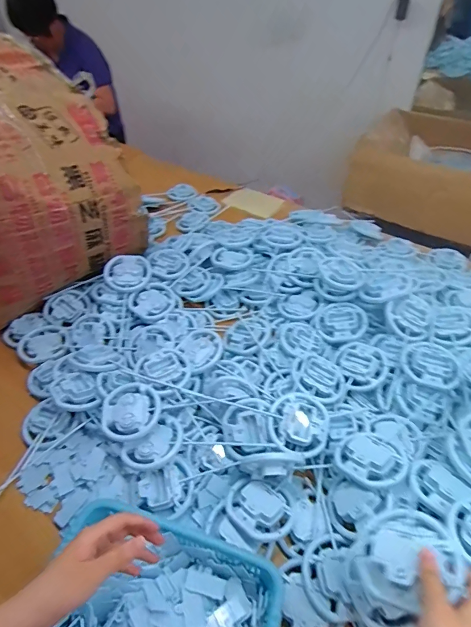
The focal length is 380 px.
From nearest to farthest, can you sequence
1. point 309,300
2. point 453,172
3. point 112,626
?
1. point 112,626
2. point 309,300
3. point 453,172

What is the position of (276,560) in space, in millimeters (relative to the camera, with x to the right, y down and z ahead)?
(61, 371, 569)

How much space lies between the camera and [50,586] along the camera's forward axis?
1.164 feet

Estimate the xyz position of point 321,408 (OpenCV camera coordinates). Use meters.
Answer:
(0.147, 0.163, 0.654)

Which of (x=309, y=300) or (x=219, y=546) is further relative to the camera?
(x=309, y=300)

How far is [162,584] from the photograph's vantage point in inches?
19.88

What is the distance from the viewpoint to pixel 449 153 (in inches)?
63.60

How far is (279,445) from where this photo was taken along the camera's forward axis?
61.3cm

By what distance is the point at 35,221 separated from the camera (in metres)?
0.829

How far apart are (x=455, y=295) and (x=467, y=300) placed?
0.091 feet

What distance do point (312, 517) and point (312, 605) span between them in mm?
109

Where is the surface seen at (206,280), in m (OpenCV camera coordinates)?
(-0.073, -0.083, 0.960)

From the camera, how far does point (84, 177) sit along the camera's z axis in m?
0.877

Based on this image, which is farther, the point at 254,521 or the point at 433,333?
the point at 433,333

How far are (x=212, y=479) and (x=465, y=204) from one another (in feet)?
4.251

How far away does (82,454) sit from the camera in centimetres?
67.4

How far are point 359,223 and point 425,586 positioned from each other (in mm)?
965

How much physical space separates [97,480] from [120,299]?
41.1 cm

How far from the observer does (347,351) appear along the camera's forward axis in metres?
0.753

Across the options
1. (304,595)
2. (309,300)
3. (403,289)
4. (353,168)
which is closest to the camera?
(304,595)

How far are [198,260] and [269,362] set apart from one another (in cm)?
37.5

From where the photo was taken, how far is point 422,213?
4.671ft

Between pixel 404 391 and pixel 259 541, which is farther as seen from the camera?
pixel 404 391
